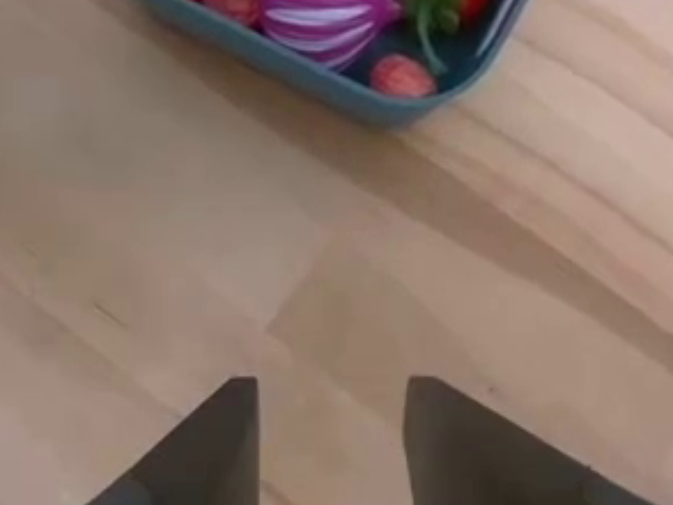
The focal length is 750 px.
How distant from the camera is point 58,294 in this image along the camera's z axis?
0.946 feet

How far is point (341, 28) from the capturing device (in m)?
0.257

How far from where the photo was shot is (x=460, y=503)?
3.32 inches

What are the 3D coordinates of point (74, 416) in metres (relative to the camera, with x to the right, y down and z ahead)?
(-0.103, 0.064, 0.282)

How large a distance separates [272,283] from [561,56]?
0.487 ft

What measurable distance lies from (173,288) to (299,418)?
7.1cm

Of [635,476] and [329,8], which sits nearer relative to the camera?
[329,8]

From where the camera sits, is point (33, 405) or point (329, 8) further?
point (33, 405)

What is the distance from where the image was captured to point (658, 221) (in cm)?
30.4

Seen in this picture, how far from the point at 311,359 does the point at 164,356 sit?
0.058m

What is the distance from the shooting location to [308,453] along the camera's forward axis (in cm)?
28.5

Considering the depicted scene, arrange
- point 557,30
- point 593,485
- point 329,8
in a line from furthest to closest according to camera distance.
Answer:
point 557,30 > point 329,8 > point 593,485

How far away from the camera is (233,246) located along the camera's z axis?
29.4 centimetres

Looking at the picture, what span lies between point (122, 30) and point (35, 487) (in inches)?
7.38

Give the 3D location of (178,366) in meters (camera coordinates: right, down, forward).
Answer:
(-0.062, 0.045, 0.287)

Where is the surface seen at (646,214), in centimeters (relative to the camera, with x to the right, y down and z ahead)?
(12.1, -1.5, 30.4)

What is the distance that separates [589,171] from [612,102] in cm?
3.0

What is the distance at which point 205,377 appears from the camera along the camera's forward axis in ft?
0.941

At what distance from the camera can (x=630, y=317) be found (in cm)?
29.8

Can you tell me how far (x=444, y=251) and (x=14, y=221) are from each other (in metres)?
0.172

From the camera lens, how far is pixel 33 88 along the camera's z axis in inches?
11.77

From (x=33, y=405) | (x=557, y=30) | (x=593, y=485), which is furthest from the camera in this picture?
(x=557, y=30)

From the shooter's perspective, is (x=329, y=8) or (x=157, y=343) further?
(x=157, y=343)
